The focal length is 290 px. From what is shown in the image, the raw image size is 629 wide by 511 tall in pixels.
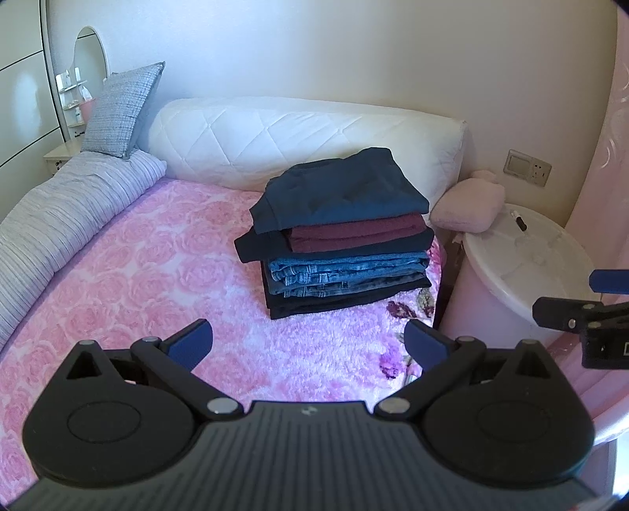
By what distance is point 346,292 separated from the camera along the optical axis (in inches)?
19.42

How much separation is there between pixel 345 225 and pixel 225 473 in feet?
1.355

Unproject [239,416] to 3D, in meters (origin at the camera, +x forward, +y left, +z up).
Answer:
(0.057, 0.016, -0.037)

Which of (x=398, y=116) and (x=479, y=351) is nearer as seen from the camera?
(x=479, y=351)

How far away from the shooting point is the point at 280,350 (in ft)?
1.545

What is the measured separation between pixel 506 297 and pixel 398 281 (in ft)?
0.906

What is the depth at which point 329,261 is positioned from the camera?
448mm

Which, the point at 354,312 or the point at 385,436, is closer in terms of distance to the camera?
the point at 385,436

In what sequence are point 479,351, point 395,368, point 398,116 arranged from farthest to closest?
point 398,116
point 395,368
point 479,351

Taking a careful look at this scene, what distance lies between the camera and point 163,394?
0.059m

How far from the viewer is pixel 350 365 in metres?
0.441

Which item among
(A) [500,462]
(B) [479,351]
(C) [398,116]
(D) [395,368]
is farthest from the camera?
(C) [398,116]

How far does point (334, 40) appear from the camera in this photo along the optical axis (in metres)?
0.656

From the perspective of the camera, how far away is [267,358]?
0.460m

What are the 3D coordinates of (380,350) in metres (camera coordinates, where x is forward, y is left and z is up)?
(0.467, -0.118, -0.164)

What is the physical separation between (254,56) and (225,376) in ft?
2.774

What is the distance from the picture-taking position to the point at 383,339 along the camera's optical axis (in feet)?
1.575

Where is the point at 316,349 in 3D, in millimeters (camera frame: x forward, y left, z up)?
(468, -10, -161)

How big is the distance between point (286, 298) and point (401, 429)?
1.466 feet

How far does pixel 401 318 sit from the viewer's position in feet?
1.652

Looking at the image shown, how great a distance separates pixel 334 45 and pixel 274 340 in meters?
0.768

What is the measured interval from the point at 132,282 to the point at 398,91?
876mm

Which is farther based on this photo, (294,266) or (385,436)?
(294,266)
